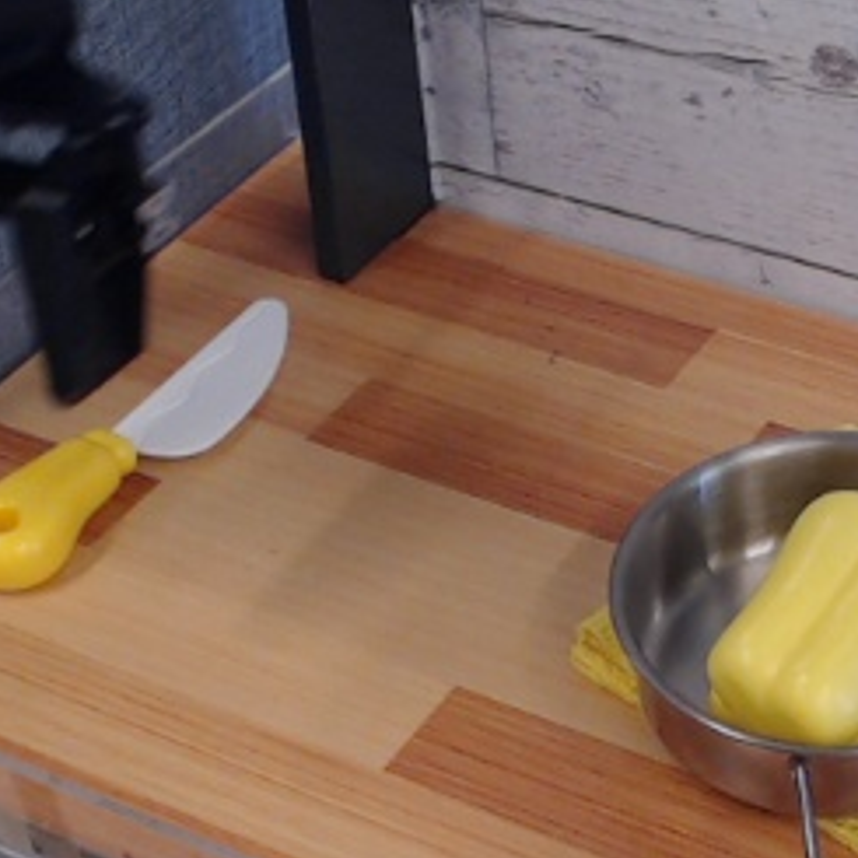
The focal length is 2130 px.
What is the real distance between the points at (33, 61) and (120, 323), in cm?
5.7
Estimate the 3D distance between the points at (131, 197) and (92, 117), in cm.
1.8
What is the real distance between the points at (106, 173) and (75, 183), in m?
0.008
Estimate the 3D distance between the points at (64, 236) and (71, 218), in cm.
0.4
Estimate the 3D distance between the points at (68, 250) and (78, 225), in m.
0.005
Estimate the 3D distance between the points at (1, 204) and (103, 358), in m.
0.04
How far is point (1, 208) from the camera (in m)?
0.44
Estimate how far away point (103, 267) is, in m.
0.44
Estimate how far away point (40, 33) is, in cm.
44.2
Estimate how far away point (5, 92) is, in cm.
42.8
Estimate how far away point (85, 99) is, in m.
0.43
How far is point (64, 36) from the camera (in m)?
0.45
